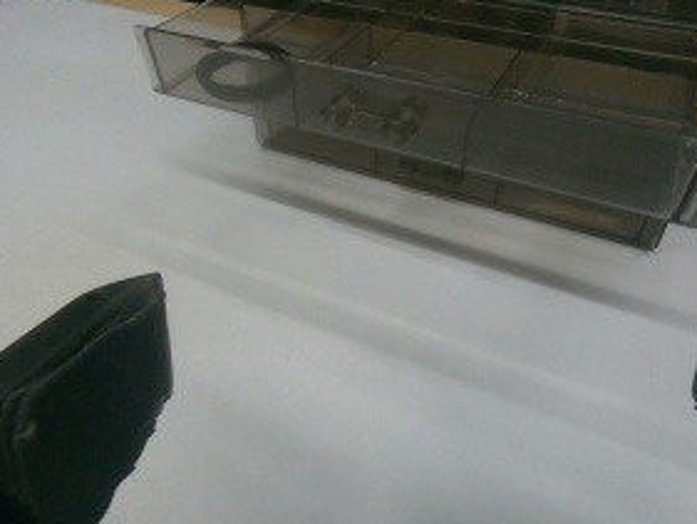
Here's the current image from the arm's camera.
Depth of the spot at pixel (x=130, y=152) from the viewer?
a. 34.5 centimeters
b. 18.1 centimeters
a.
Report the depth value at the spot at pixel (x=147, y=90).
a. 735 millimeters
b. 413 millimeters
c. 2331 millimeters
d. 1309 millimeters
b.
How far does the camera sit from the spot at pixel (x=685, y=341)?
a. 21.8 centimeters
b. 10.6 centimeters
a.
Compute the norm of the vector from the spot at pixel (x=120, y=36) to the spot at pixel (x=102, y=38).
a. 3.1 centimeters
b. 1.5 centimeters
b.
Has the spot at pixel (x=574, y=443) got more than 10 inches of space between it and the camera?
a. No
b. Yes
a.
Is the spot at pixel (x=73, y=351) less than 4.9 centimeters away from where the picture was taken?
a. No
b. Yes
a.
